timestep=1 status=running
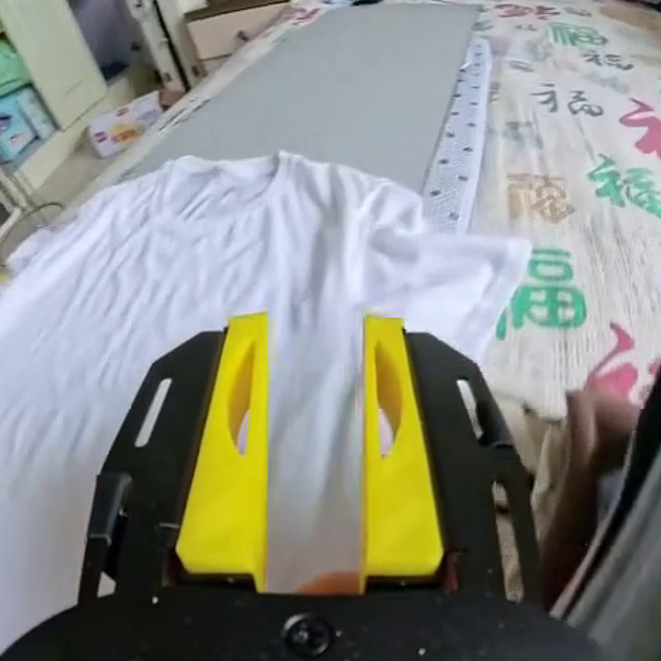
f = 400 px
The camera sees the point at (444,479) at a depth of 2.8 inches.
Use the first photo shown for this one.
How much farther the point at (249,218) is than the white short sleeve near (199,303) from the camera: 2.3 inches.
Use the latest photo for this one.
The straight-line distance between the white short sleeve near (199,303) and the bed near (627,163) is 22.2 inches.
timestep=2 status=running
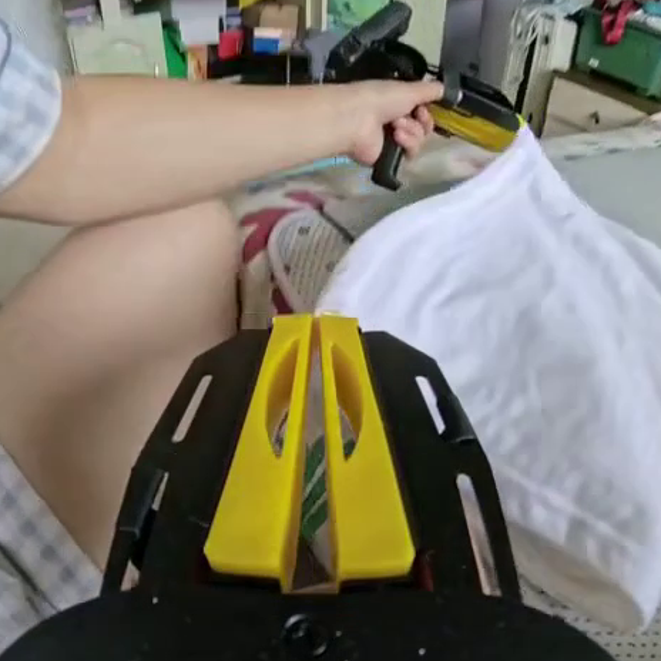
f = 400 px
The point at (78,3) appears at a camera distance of 50.9 inches.
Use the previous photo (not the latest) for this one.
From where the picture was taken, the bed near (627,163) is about 16.6 inches away.
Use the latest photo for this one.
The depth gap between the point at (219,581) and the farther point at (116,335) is 8.7 inches.
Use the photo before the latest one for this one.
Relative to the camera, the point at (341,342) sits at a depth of 13.1 inches.
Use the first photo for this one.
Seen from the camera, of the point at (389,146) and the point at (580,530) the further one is the point at (389,146).
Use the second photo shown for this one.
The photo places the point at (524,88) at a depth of 73.1 inches.
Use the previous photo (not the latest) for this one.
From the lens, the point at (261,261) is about 15.9 inches away.
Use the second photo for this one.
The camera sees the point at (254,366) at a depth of 3.9 inches.
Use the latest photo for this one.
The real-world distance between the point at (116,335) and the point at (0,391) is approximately 3.9 inches.
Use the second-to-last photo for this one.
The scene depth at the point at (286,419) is 12.0 inches.
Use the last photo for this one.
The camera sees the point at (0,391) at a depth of 8.9 inches.
